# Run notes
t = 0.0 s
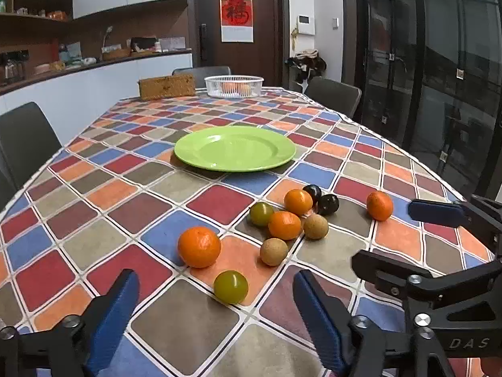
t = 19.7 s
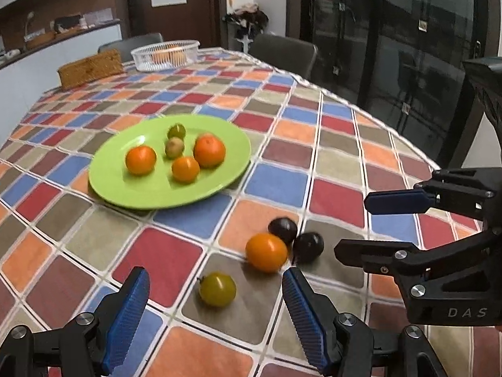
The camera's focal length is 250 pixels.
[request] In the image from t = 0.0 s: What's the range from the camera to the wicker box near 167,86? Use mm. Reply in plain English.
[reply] The depth is 985 millimeters.
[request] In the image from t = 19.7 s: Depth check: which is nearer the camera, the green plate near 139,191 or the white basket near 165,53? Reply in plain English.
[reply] Looks like the green plate.
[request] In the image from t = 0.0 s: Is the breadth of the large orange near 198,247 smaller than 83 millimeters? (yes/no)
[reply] yes
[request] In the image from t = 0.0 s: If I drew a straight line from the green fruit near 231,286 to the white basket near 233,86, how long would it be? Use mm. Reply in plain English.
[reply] Looks like 889 millimeters.
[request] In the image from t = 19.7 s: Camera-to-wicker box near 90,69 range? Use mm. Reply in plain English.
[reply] The camera is 735 millimeters from the wicker box near 90,69.
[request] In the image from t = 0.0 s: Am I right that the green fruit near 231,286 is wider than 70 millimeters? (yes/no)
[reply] no
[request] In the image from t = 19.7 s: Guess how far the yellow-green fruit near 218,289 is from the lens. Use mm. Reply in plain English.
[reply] Approximately 176 millimeters.
